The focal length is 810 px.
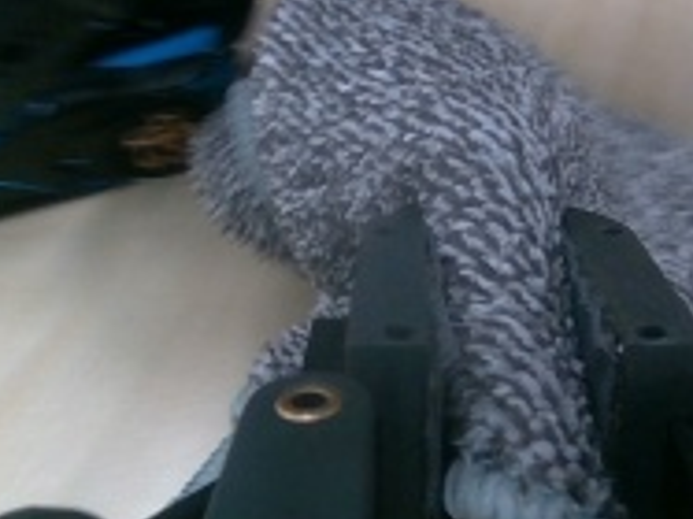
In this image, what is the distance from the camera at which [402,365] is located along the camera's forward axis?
0.073 metres

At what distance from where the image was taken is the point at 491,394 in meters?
0.080

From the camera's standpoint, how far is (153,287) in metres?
0.181

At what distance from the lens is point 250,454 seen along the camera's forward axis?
0.065 meters

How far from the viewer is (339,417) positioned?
6.8cm

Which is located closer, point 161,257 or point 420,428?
point 420,428

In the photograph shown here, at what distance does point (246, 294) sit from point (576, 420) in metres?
0.112

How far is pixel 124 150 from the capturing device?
0.188 meters

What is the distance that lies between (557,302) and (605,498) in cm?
2.2

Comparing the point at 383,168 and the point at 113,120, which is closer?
the point at 383,168

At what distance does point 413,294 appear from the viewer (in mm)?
79

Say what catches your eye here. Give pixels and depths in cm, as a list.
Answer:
- grey woven terry cloth (465, 172): 9.8 cm

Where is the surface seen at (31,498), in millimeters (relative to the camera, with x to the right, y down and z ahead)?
(-56, 43, 152)

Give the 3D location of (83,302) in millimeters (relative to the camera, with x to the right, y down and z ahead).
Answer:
(-56, 9, 178)

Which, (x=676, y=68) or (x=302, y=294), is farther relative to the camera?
(x=676, y=68)

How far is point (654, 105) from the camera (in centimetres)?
22.6

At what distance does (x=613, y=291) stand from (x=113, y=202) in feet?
0.467

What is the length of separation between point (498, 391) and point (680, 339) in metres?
0.018
